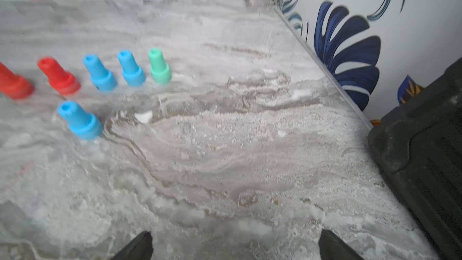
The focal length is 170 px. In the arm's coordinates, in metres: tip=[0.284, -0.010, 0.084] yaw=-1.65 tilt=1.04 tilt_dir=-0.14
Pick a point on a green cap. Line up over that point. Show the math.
Green cap: pixel (160, 69)
Where the gripper would land: (229, 250)
Gap right in the image ≈ -0.103 m
Gap up in the image ≈ 0.195 m
Image right, in the arm's axes = (cos(yaw), sin(yaw)) = (cos(-1.65), sin(-1.65)) = (-0.079, -0.997)
Image up, in the arm's axes = (-sin(yaw), cos(yaw)) = (0.997, -0.079)
Move = gap right × image right + gap up × image up = -0.103 × (-0.079, -0.997) + 0.195 × (0.997, -0.079) = (0.203, 0.087) m
Target = tip + move = (0.284, -0.010) + (0.203, 0.087) = (0.487, 0.077) m
Distance to move = √(0.203² + 0.087²) = 0.221 m
Lined up already (within 0.02 m)? 0.221 ≥ 0.02, so no
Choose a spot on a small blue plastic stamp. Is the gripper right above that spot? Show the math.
Small blue plastic stamp: pixel (84, 123)
Where the gripper would land: (229, 250)
Gap right in the image ≈ -0.162 m
Gap up in the image ≈ 0.105 m
Image right, in the arm's axes = (cos(yaw), sin(yaw)) = (cos(-1.65), sin(-1.65)) = (-0.079, -0.997)
Image up, in the arm's axes = (-sin(yaw), cos(yaw)) = (0.997, -0.079)
Move = gap right × image right + gap up × image up = -0.162 × (-0.079, -0.997) + 0.105 × (0.997, -0.079) = (0.117, 0.153) m
Target = tip + move = (0.284, -0.010) + (0.117, 0.153) = (0.401, 0.143) m
Distance to move = √(0.117² + 0.153²) = 0.193 m
Lined up (within 0.02 m)? 0.193 ≥ 0.02, so no
